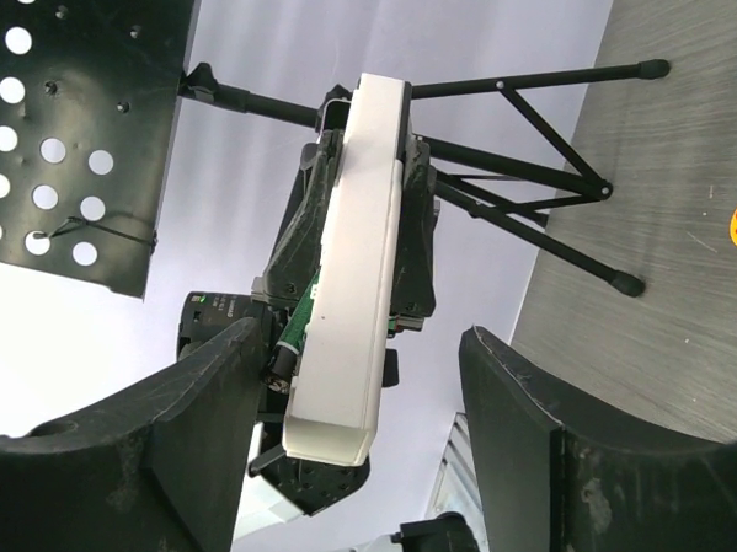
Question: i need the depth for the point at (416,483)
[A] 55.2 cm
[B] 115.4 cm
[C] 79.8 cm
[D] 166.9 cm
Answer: C

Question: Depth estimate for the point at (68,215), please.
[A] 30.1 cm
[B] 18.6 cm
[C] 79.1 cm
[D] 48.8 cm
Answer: D

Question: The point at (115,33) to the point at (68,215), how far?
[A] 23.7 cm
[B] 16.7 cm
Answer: B

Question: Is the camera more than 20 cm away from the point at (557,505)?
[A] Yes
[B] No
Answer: B

